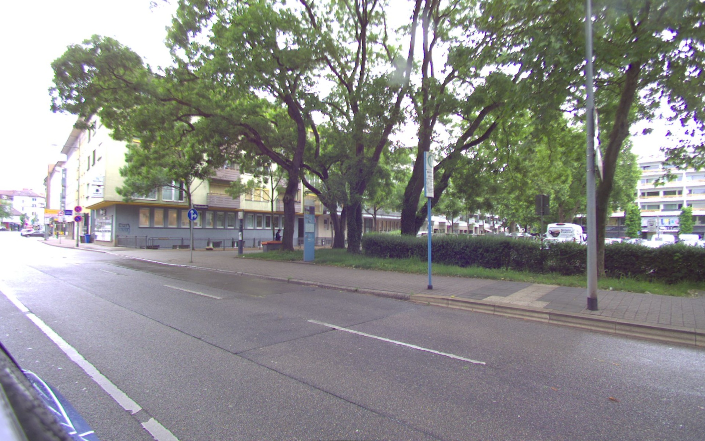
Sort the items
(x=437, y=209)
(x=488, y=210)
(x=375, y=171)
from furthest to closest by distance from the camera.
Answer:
(x=437, y=209) → (x=488, y=210) → (x=375, y=171)

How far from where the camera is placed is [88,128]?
15.3 meters

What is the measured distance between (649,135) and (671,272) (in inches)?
328

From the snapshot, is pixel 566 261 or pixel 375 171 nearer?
pixel 566 261

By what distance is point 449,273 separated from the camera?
1191 cm

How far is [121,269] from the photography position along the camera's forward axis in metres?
14.8

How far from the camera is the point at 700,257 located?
10058 mm

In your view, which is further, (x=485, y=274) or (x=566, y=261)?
(x=566, y=261)

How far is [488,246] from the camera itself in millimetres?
13741

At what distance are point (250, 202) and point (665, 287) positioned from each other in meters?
38.0

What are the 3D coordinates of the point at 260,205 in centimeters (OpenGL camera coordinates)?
(-1014, 150, -4271)

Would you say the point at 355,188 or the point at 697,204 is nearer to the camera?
the point at 355,188

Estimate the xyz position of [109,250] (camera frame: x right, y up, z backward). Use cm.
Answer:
(-1841, -236, -2840)

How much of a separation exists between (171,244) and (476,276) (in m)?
32.3

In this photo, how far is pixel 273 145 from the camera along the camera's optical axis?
73.7 feet

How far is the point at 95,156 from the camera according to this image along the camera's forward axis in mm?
35591

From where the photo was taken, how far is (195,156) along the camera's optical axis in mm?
25108

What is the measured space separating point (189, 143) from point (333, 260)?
14.5m

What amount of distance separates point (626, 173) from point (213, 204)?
50.4m

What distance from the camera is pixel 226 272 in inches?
554

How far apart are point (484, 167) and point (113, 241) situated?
30.8 metres

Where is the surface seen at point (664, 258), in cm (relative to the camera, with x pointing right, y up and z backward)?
(923, -111, -1066)

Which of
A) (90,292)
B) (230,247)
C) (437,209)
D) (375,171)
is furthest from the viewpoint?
(230,247)
